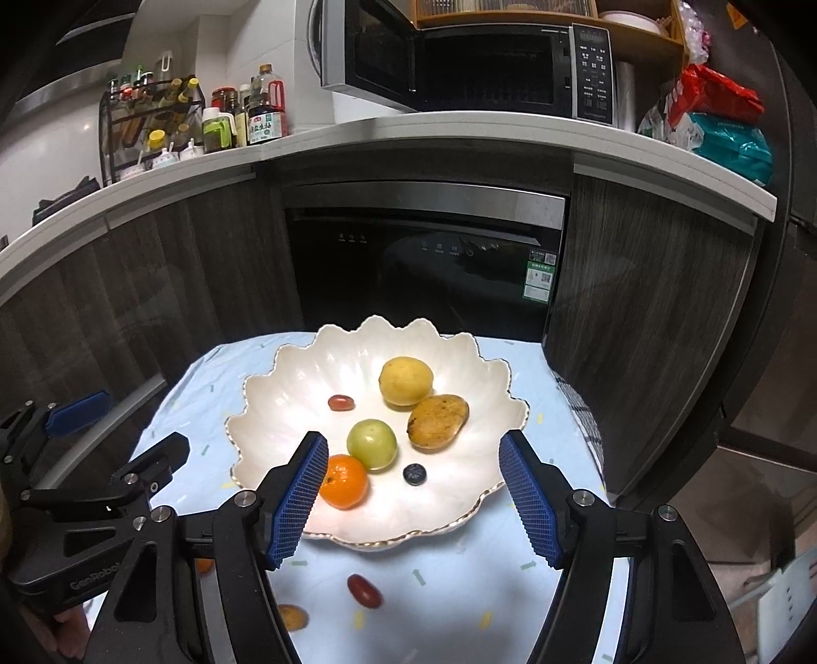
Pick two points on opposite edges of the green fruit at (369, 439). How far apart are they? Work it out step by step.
Real size: about 4.8 cm
Endpoints: (353, 426), (393, 460)
Apparent size = sqrt((393 - 353)^2 + (460 - 426)^2) = 52 px
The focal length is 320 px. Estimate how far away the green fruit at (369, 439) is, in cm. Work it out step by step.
Distance = focal length * real size / apparent size = 320 * 4.8 / 52 = 29.5 cm
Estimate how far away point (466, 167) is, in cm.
41.2
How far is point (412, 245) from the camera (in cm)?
53.6
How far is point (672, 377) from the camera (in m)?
0.41
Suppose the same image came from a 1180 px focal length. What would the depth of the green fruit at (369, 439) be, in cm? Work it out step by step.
Distance = focal length * real size / apparent size = 1180 * 4.8 / 52 = 108.9 cm
